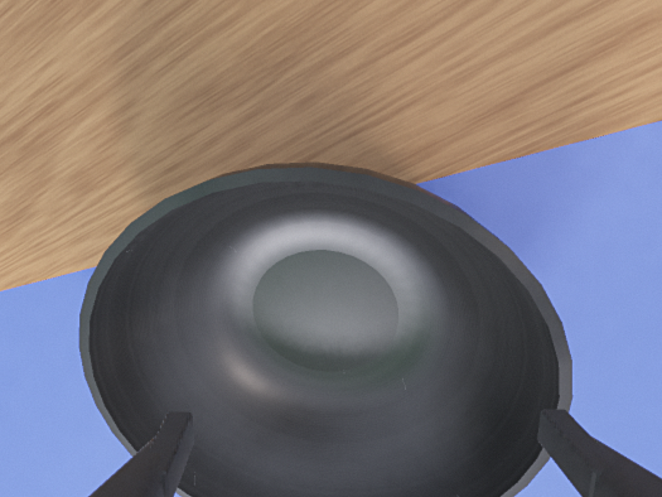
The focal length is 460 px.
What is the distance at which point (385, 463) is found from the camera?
16.8cm

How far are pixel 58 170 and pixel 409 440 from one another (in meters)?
0.156

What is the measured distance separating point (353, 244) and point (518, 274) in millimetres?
58

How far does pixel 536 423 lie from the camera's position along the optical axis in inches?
5.10

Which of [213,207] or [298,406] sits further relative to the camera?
[298,406]

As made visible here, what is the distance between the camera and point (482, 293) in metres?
0.137

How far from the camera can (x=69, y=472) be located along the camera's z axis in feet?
0.753

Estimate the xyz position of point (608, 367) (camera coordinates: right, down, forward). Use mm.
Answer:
(98, 42, 168)

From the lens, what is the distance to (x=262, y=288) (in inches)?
6.35

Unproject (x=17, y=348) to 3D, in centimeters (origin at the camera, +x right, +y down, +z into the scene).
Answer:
(-13.8, 4.4, 19.3)

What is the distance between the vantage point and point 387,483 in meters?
0.164

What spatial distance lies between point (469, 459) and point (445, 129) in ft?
0.344

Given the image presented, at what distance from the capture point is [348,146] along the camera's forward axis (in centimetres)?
14.0

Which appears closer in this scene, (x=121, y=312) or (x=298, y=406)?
(x=121, y=312)

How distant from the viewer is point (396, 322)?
0.162m

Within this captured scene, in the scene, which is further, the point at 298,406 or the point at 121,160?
the point at 298,406

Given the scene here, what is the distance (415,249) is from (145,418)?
10.6 cm
